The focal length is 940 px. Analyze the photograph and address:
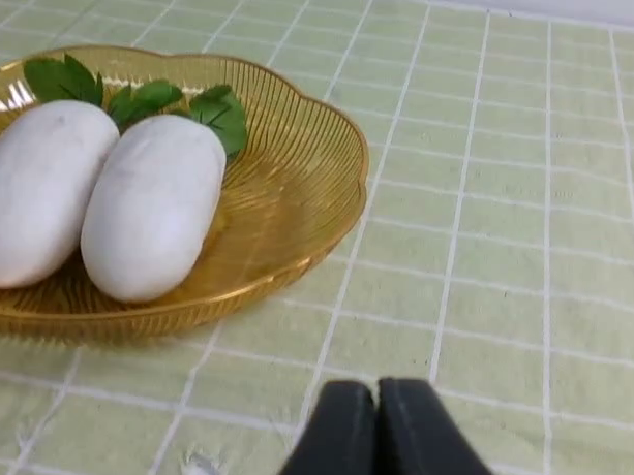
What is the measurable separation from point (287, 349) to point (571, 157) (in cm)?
24.9

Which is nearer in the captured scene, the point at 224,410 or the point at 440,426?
the point at 440,426

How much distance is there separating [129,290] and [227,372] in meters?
0.055

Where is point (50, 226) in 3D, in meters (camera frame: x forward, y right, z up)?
(0.417, -0.117, 0.005)

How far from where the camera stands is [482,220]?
0.504 meters

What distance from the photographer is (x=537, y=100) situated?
0.630 metres

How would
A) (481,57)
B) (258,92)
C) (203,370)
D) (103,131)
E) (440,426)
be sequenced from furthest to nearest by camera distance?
(481,57), (258,92), (103,131), (203,370), (440,426)

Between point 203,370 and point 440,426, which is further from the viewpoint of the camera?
point 203,370

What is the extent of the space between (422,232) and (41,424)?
21.6 centimetres

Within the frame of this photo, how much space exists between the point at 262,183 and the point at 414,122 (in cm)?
13.0

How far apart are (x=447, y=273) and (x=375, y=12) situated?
340 mm

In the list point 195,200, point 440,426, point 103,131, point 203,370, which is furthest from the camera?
point 103,131

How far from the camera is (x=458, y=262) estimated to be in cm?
47.2

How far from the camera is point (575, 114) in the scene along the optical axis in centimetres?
61.5

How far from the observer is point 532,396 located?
1.299 ft

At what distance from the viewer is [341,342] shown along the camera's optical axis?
1.369 feet

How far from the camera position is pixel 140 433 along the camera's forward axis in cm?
36.7

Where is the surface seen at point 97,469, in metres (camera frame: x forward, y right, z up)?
(0.353, -0.081, -0.086)

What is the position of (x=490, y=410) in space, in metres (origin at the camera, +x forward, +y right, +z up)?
(0.388, 0.072, -0.071)

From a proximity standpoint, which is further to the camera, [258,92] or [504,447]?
[258,92]

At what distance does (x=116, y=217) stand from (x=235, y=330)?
0.072m

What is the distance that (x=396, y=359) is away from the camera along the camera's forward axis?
16.10 inches

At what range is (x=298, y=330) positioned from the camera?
420 millimetres
